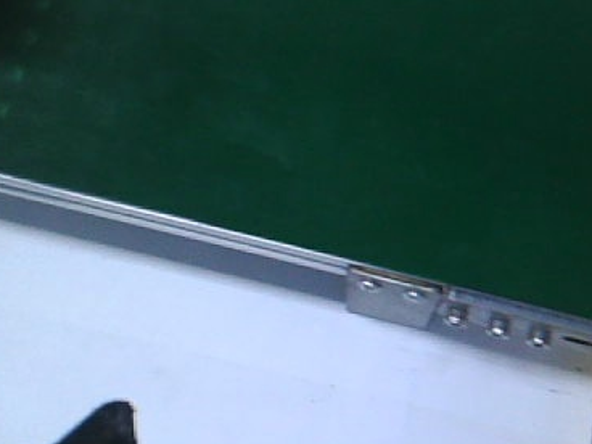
Between the spot at pixel (322, 295) and the spot at pixel (526, 140), the one that lies farther from the camera is the spot at pixel (322, 295).
Relative to the camera, the spot at pixel (208, 309) sits at a depth of 0.335 m.
The spot at pixel (473, 436) lies at roughly 0.313 m from the camera.
The range from the camera to the spot at pixel (23, 406) is 0.326 m.
The distance of the spot at pixel (526, 140) from the spot at pixel (166, 391) is about 0.173 m.
The straight-line distance between the spot at pixel (208, 309) and the spot at pixel (23, 406) is 0.081 m.
